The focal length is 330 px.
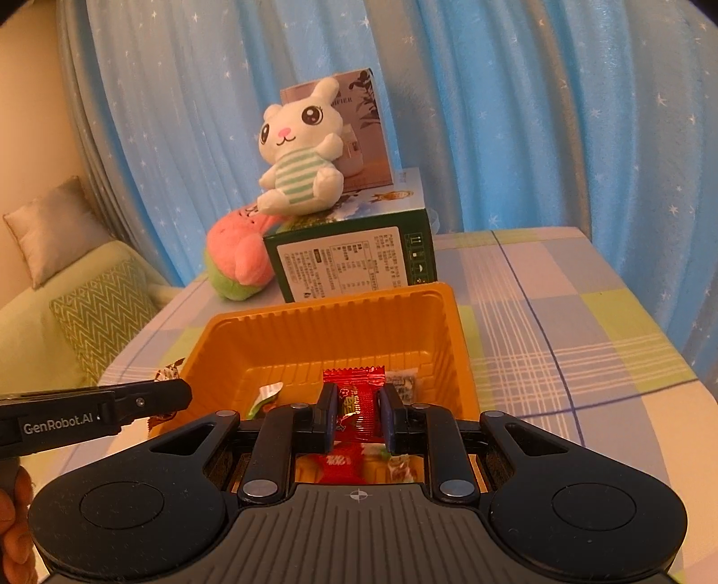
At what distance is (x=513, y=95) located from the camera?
49.2 cm

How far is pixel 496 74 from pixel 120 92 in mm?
1253

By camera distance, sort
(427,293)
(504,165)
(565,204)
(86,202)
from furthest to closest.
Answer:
1. (86,202)
2. (504,165)
3. (565,204)
4. (427,293)

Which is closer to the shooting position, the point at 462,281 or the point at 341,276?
the point at 341,276

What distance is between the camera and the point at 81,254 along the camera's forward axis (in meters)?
1.03

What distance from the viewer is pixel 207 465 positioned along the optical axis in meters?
0.06

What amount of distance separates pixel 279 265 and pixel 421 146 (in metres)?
0.34

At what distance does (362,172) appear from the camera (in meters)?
0.47

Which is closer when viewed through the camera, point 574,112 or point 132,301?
point 574,112

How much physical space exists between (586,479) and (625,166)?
697mm

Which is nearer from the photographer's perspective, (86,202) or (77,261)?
(77,261)

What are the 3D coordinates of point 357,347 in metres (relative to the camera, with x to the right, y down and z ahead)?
(0.000, 0.038, 0.354)

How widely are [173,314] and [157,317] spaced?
45 millimetres

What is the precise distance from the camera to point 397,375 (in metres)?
0.30

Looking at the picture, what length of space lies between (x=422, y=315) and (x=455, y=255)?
233 mm

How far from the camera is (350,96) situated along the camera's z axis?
0.41 metres

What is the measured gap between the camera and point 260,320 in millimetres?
358

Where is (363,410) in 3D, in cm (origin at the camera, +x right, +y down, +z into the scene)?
(0.2, 4.0, 13.3)

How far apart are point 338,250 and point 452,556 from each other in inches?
14.72

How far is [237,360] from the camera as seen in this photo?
374mm

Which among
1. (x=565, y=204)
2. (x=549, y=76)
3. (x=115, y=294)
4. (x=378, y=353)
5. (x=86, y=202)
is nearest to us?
(x=378, y=353)

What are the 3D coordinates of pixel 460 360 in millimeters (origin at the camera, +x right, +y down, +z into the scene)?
(77, 37, 242)

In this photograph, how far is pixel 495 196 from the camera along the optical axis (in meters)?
0.64
